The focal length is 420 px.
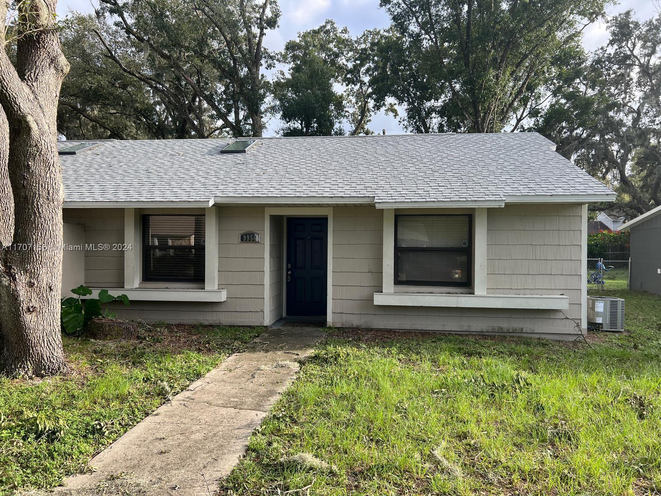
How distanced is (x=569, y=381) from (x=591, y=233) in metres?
28.4

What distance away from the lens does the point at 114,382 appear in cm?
436

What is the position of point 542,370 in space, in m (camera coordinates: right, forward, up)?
(2.43, 4.84, -1.40)

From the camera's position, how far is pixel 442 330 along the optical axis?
23.5ft

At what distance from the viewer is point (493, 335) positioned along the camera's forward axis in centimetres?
698

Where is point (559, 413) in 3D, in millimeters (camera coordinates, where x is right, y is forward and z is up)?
(1986, 3656, -1435)

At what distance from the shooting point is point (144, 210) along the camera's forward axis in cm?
759

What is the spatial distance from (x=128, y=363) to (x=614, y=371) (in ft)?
18.8

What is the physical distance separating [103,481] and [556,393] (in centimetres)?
386

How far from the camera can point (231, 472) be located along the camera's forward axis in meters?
2.78

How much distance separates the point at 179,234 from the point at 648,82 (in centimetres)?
2542

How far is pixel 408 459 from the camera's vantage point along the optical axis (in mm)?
2914

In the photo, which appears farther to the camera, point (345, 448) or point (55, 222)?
point (55, 222)

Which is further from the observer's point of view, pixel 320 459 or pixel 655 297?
pixel 655 297

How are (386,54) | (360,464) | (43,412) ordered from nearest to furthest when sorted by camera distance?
(360,464) → (43,412) → (386,54)

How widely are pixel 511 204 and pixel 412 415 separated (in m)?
4.48

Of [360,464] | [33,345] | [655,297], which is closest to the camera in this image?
[360,464]

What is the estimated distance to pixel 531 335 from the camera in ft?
22.9

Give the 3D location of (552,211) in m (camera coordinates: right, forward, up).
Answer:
(3.61, 6.86, 0.60)

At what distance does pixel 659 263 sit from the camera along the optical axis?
12.1 meters

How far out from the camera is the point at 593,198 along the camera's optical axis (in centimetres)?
630

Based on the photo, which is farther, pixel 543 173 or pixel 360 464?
pixel 543 173

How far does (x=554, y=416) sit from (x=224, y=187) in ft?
19.4
